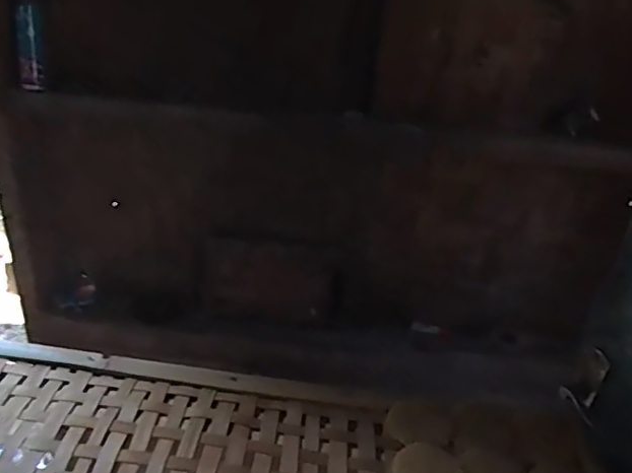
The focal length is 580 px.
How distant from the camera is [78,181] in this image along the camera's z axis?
1026mm

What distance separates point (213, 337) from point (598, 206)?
69.4 cm

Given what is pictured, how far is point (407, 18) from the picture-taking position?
0.814 meters

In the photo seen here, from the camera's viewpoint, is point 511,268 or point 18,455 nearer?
point 18,455

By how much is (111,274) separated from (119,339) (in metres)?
0.128

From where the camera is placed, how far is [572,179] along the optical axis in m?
0.976

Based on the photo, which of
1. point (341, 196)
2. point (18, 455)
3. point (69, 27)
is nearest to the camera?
point (18, 455)

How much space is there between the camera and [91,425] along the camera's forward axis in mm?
668

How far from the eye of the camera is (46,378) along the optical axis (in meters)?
0.730

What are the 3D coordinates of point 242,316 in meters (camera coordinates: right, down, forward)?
(-0.135, 0.146, 1.040)

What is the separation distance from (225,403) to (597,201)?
0.689 m

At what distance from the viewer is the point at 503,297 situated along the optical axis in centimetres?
104.9

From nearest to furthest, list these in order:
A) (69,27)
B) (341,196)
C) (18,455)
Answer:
(18,455), (69,27), (341,196)

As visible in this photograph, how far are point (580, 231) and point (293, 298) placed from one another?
50.2cm

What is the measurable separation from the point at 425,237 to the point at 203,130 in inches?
17.37

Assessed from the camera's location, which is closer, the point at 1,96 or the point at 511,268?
the point at 1,96

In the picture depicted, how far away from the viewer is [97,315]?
1032 millimetres

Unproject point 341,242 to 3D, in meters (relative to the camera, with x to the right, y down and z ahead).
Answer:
(0.045, 0.011, 1.028)

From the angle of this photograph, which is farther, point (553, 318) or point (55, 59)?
point (553, 318)

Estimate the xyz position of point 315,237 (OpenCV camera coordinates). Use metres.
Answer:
(-0.002, 0.002, 1.030)

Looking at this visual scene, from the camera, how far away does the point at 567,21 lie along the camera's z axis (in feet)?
2.844

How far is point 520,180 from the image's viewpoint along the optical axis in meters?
0.983

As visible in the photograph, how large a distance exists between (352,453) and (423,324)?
0.436 meters
